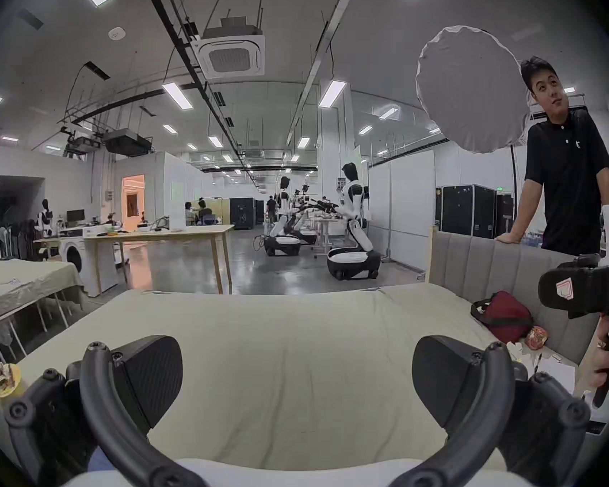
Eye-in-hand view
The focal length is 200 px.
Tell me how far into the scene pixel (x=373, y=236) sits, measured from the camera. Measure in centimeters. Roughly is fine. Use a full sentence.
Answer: Pixel (x=373, y=236) appears at a camera distance of 398 centimeters.
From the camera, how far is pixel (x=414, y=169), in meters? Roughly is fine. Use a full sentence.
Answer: The z-distance from the camera to pixel (x=414, y=169) is 2.68 meters.
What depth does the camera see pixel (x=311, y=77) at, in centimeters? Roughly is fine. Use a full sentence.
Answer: Pixel (x=311, y=77) sits 386 centimeters from the camera.
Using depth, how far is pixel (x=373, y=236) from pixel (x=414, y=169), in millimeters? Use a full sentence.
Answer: The segment joining pixel (x=373, y=236) and pixel (x=414, y=169) has a length of 1636 millimeters.
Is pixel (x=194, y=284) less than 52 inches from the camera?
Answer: no
